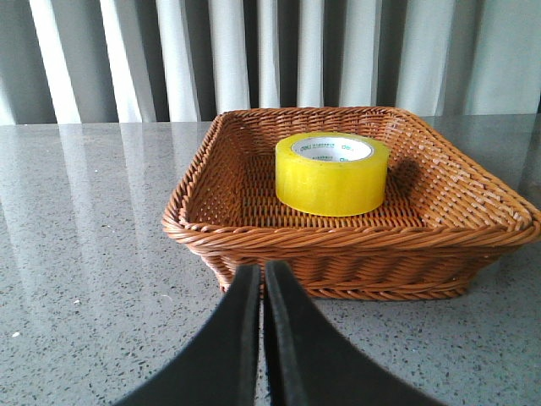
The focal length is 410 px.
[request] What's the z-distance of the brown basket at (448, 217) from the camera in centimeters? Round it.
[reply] 34 centimetres.
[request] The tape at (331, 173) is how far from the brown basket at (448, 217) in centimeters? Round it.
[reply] 10 centimetres.
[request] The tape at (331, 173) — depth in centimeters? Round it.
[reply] 37 centimetres.
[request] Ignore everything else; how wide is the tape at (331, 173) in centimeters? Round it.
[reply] 11 centimetres.
